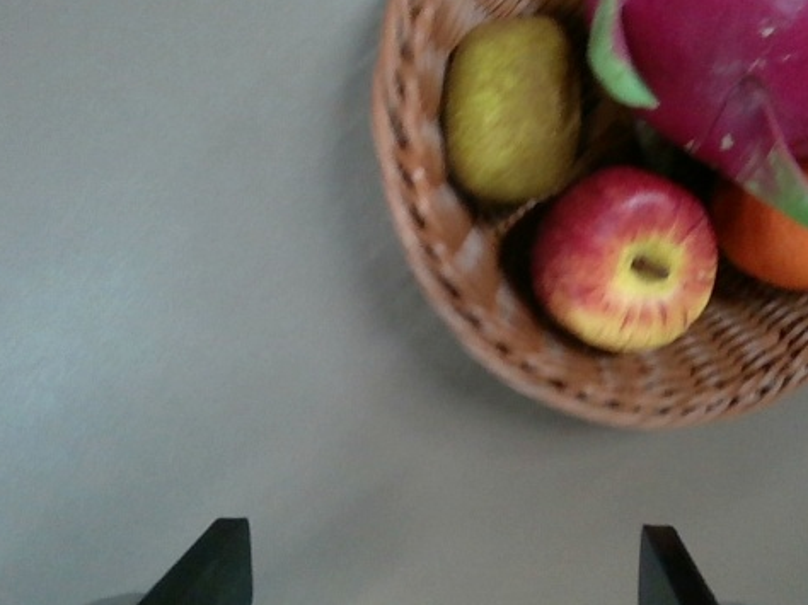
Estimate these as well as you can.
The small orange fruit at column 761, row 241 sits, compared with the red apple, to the right in the photo.
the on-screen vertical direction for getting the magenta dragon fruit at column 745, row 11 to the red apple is down
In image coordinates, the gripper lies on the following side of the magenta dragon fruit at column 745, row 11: left.
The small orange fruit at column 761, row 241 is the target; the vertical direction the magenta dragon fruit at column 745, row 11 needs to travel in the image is down.
